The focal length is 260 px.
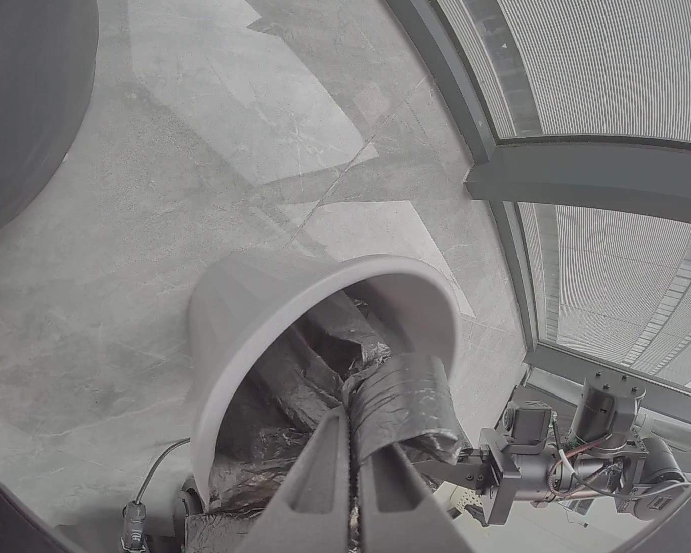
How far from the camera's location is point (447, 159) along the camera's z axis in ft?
1.80

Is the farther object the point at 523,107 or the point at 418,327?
the point at 523,107

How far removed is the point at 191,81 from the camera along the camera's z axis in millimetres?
230

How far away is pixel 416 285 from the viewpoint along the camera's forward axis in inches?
6.97

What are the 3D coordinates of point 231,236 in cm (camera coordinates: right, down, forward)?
(-14.4, -5.1, 31.0)

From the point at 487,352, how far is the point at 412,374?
111.0 cm

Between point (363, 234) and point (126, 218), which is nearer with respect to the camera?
point (126, 218)

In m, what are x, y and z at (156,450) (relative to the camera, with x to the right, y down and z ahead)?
(-0.282, 0.260, 0.289)

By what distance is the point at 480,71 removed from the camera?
1.515ft

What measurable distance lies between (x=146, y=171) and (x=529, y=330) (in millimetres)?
1702

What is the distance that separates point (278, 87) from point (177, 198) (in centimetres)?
19.6

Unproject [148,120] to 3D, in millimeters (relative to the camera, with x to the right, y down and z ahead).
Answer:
(-218, -171, 216)

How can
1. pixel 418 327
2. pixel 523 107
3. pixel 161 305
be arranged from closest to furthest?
pixel 418 327 < pixel 161 305 < pixel 523 107

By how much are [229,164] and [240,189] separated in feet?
0.11

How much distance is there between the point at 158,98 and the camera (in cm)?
21.5

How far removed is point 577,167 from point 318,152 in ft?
1.78

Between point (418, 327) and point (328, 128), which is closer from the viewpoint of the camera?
point (418, 327)

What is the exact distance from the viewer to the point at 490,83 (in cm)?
47.1

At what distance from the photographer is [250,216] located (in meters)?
0.32

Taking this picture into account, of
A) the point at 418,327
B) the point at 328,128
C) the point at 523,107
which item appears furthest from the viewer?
the point at 523,107

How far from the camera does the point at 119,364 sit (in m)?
0.25

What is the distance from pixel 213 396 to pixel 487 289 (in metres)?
0.91

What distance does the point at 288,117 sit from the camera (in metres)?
0.32
